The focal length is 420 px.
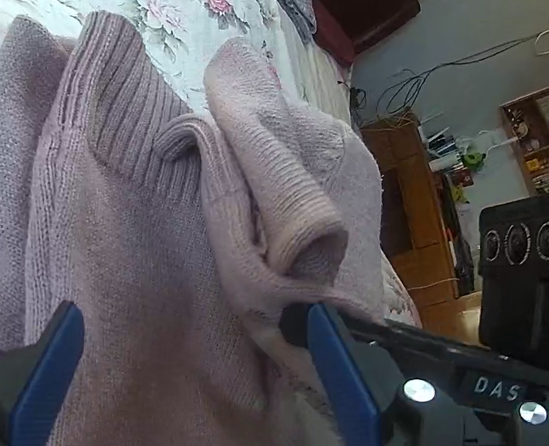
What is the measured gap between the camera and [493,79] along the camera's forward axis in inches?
93.56

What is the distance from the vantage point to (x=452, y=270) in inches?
82.83

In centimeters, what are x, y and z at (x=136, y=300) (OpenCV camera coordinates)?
(-6.1, 3.5, 18.0)

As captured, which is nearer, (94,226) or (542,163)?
(94,226)

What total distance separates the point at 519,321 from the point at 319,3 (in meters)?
1.760

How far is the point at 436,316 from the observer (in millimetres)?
2044

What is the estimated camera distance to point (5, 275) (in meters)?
0.142

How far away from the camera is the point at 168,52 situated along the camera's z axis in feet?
1.989

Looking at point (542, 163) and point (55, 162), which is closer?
point (55, 162)

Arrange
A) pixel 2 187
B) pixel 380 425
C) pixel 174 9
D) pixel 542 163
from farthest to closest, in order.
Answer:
pixel 542 163 > pixel 174 9 > pixel 2 187 > pixel 380 425

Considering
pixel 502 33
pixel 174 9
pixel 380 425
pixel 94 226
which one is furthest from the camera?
pixel 502 33

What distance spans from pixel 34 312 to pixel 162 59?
53.3cm

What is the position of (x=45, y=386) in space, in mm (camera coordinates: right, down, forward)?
(-49, 37, 78)

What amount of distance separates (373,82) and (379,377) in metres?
2.469

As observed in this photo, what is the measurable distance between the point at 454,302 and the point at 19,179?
7.148 ft

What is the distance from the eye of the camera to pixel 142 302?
0.602ft

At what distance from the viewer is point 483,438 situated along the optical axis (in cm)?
7.2

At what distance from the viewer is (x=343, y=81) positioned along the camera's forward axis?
1665mm

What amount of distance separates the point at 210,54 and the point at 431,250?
73.12 inches

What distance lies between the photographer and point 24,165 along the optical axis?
154mm

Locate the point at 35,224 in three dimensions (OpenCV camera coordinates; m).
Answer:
(-0.093, 0.001, 0.146)

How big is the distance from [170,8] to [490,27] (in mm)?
2067

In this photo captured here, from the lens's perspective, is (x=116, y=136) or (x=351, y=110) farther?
(x=351, y=110)
